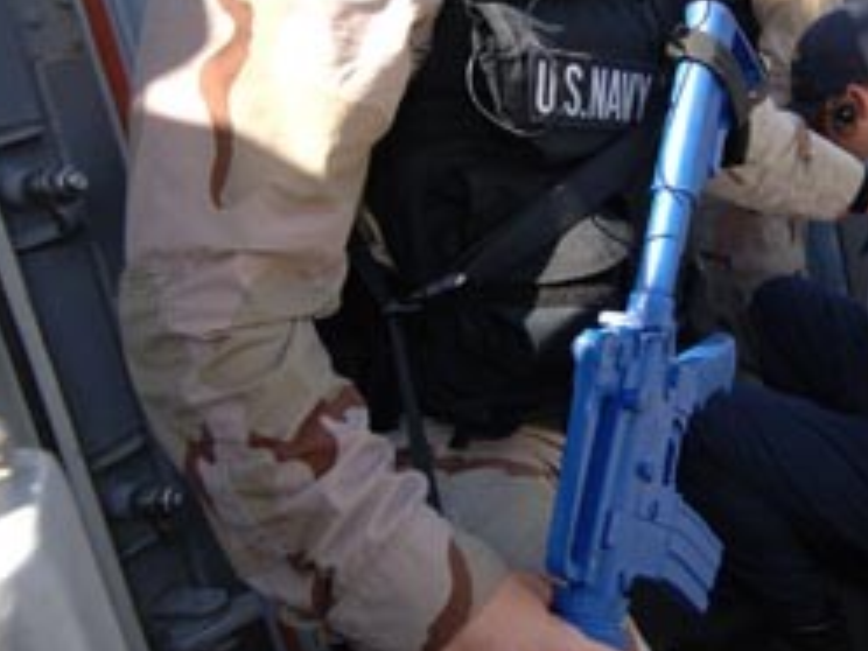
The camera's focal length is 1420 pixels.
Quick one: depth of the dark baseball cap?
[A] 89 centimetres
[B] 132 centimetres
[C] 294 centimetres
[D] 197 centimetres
D
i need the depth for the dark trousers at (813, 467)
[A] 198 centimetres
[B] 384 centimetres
A
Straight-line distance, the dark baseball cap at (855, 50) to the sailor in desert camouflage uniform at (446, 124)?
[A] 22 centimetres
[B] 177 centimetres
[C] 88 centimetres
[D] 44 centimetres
C
